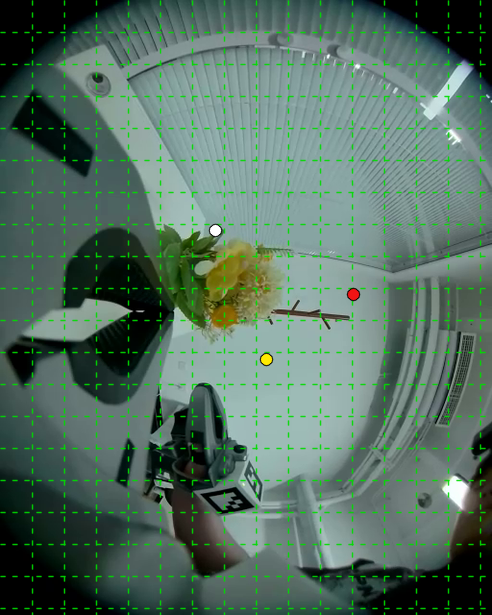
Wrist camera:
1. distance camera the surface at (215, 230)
0.8 meters.
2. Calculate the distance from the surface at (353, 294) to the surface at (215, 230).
1.3 meters.
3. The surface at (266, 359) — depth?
1.2 meters.
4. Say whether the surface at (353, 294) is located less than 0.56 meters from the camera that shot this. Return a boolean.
False
